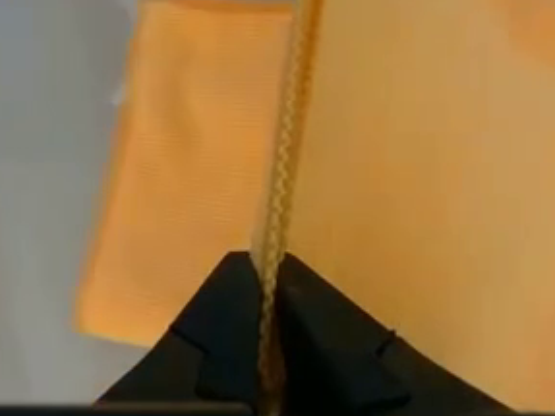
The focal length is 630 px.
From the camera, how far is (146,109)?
26.2 centimetres

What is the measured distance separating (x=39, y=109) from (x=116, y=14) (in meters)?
0.06

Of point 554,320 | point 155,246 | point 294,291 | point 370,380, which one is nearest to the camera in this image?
point 370,380

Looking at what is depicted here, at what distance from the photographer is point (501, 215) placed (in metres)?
0.22

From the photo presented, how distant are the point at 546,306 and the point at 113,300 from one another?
0.532 feet

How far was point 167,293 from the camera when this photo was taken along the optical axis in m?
0.25

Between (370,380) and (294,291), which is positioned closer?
(370,380)

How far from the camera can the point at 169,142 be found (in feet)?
0.85

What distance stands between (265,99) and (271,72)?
0.01m

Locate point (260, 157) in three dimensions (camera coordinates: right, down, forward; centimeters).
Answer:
(-0.8, -2.0, 25.0)

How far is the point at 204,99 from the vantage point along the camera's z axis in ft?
0.84

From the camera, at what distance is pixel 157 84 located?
261 millimetres

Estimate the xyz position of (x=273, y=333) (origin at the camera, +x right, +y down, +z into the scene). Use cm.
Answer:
(-0.1, 1.7, 8.9)

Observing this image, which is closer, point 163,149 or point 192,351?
point 192,351

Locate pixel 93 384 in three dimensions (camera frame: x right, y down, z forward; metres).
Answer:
(-0.079, 0.075, 0.264)

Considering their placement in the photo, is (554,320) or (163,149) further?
(163,149)

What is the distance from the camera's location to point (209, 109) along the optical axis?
0.26 meters

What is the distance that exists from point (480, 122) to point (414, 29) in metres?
0.04

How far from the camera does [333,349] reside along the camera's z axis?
0.236 ft

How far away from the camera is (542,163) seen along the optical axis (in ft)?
0.71

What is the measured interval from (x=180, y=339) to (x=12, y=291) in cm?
23.7

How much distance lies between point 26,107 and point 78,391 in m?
0.13

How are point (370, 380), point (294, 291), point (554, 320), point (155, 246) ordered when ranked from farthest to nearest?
point (155, 246) > point (554, 320) > point (294, 291) > point (370, 380)
